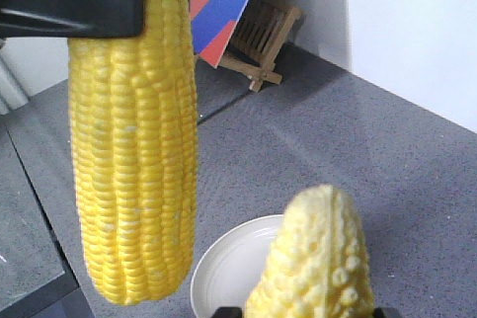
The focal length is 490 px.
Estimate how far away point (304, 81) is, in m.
0.95
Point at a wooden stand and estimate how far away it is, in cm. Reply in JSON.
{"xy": [266, 22], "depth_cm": 97.2}
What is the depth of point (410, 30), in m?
0.74
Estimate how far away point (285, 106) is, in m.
0.91
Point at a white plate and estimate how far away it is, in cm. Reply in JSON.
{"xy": [228, 271], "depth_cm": 64.1}
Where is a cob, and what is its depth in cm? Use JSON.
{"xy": [132, 84], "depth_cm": 17.5}
